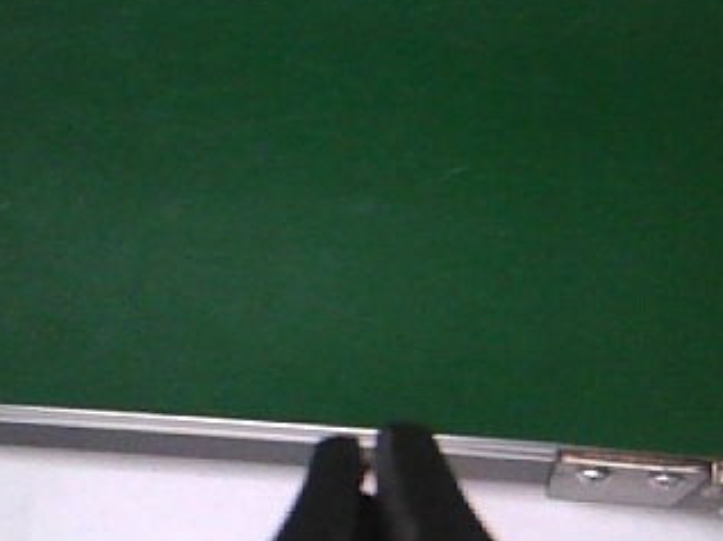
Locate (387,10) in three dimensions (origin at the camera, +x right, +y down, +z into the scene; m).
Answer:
(0.007, -0.067, 0.286)

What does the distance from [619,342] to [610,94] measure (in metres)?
0.062

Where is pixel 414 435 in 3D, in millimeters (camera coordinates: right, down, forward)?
(5, 16, 111)

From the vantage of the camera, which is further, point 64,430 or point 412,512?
point 64,430

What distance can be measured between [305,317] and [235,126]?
2.10 inches

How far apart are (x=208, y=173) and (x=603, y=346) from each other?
10.4 centimetres

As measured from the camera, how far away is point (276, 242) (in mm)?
270

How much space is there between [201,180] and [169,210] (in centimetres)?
1.1

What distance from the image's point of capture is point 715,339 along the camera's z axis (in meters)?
0.253

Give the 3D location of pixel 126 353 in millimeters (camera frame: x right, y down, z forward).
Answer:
(-55, 19, 265)

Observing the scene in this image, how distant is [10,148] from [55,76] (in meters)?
0.022

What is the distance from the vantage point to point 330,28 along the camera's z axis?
28.6 centimetres

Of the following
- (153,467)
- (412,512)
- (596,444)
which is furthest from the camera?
(153,467)

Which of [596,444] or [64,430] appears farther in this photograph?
[64,430]

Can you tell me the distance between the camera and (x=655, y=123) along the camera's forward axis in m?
0.270

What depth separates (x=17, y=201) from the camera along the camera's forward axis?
0.917 feet

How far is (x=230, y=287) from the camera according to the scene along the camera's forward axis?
268mm

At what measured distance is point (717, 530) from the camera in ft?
1.005

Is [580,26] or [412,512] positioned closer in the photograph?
[412,512]

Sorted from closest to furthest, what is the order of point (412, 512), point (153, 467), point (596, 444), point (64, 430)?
point (412, 512), point (596, 444), point (64, 430), point (153, 467)

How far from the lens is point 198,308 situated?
26.7cm

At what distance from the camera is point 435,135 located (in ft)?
0.901
